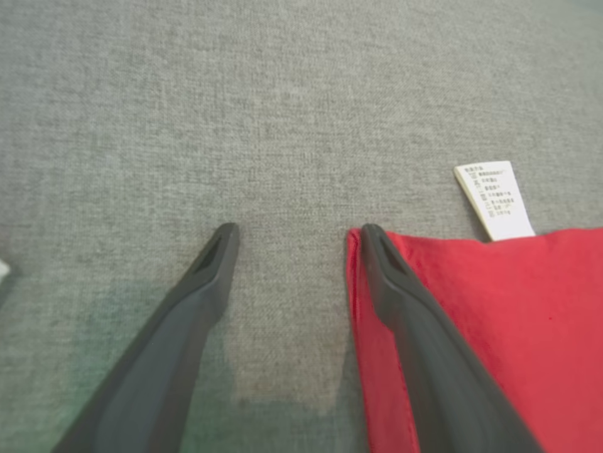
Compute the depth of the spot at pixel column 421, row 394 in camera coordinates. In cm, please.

The camera is 6.4 centimeters from the spot at pixel column 421, row 394.

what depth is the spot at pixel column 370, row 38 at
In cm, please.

Maybe 12.5 centimeters.

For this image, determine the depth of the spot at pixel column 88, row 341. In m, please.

It's roughly 0.075 meters from the lens.

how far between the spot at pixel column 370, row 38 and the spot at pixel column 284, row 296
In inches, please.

roughly 4.3 inches

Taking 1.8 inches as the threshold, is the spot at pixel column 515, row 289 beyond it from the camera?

Yes.

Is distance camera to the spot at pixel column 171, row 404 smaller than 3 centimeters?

No.

